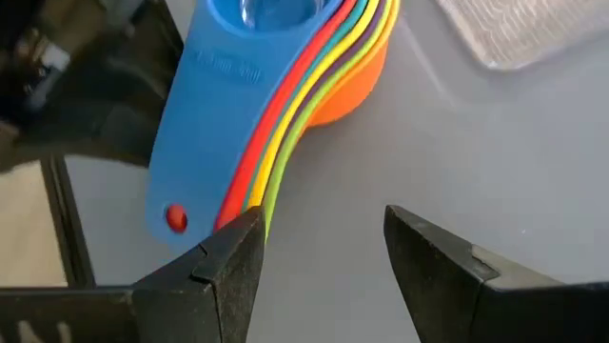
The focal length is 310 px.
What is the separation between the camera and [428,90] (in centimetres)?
15.8

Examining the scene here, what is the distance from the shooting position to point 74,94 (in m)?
0.099

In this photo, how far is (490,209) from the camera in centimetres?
14.1

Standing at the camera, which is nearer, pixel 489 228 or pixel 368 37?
pixel 368 37

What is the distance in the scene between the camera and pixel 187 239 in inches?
4.23

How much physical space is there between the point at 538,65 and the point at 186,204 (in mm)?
171

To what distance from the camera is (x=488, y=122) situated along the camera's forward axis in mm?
149

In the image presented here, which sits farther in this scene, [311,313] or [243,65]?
[311,313]

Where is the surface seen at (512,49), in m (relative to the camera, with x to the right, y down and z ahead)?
(0.104, -0.061, 0.152)

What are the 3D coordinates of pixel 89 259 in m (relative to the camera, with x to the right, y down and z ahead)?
(-0.126, 0.051, 0.180)

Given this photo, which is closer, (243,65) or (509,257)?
(243,65)

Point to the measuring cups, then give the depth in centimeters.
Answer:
[286,106], 9.9 centimeters

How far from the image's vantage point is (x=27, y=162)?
114mm

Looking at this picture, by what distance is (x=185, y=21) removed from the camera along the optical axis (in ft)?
0.658

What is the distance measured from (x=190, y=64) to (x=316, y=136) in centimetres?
7.9

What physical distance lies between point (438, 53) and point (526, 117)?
2.07 inches

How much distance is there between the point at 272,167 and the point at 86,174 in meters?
0.153

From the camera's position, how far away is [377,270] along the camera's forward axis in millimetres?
146
